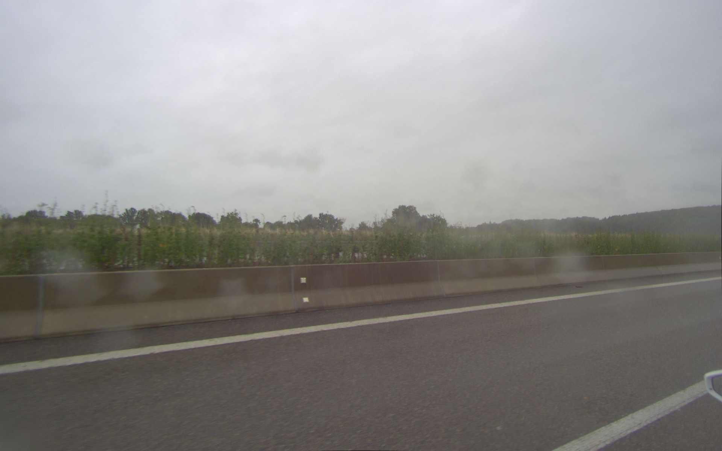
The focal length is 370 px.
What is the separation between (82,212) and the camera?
19.9ft

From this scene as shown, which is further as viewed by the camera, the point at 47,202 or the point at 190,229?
the point at 190,229

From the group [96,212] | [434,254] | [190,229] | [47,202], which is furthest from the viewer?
[434,254]

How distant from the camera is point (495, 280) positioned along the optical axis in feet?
30.8

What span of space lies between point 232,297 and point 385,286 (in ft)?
10.1

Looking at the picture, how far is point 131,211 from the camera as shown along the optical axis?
20.9 feet

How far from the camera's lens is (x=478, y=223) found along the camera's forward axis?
1078 cm

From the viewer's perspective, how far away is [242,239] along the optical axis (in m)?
6.78

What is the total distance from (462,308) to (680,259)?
13.4 metres

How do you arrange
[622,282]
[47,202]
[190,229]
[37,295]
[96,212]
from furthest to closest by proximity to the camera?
[622,282] > [190,229] > [96,212] > [47,202] > [37,295]

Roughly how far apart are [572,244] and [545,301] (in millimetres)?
5558

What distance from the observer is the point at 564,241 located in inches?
467

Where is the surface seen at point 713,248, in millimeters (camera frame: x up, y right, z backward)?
(-871, 15922, -16865)

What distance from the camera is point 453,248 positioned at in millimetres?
9562

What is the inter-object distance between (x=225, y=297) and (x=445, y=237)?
5.70m

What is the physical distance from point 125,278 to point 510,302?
689 cm

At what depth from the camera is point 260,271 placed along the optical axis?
21.2 ft

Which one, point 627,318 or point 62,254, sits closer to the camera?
point 62,254

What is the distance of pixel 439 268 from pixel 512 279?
2403 mm

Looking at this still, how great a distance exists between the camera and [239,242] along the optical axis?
22.0 feet

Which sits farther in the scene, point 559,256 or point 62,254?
point 559,256

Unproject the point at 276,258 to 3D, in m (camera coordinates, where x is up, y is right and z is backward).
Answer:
(-0.55, -1.67, -7.05)

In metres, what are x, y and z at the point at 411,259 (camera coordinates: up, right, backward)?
(-0.67, 1.08, -8.23)
